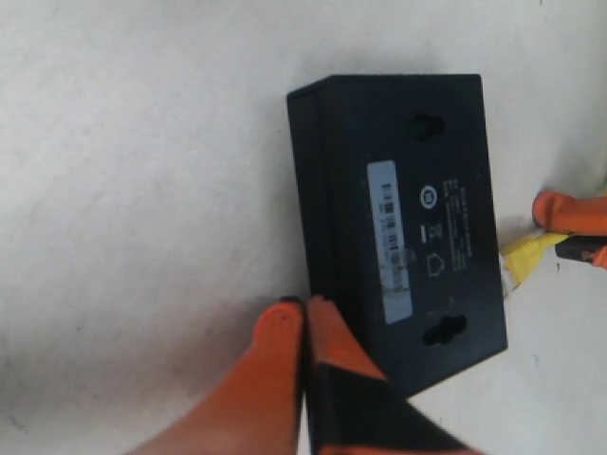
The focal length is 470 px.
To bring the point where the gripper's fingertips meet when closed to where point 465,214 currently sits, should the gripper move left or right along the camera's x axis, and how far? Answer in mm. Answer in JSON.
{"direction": "right", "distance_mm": 44}

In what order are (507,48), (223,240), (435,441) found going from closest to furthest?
(435,441) → (223,240) → (507,48)

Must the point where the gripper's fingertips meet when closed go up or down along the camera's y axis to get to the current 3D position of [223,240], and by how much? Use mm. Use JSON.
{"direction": "up", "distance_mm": 23}

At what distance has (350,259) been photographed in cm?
11.3

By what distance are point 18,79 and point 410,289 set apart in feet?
0.33

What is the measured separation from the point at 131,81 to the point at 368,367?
0.08 meters

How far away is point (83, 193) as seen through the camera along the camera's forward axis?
4.01 inches

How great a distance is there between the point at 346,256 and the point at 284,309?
21 millimetres

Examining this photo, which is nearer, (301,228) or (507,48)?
(301,228)

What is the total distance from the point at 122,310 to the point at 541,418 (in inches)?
7.08

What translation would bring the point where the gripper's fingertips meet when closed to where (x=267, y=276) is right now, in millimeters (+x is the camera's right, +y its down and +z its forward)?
(-11, -13, 6)

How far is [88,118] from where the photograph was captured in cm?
10.2

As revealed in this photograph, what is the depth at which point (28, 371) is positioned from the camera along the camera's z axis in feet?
0.32

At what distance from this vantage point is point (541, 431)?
0.649 feet

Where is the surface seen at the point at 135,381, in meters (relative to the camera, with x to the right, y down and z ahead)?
(-0.038, 0.040, 0.107)

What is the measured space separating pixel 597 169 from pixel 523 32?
0.08m

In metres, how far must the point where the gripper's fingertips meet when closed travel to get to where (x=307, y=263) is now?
0.02

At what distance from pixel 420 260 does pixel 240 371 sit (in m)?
0.06

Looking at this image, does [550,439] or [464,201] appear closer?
[464,201]

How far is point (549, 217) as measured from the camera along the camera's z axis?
195 mm

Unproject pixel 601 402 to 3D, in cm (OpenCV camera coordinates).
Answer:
(14.3, 9.3, 22.4)

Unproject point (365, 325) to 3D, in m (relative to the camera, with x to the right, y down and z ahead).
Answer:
(0.015, 0.028, 0.112)

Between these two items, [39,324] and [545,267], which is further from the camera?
[545,267]

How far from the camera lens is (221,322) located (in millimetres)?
118

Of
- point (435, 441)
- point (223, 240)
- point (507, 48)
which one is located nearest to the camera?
point (435, 441)

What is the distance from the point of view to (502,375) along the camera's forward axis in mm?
184

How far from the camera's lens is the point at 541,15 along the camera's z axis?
0.649ft
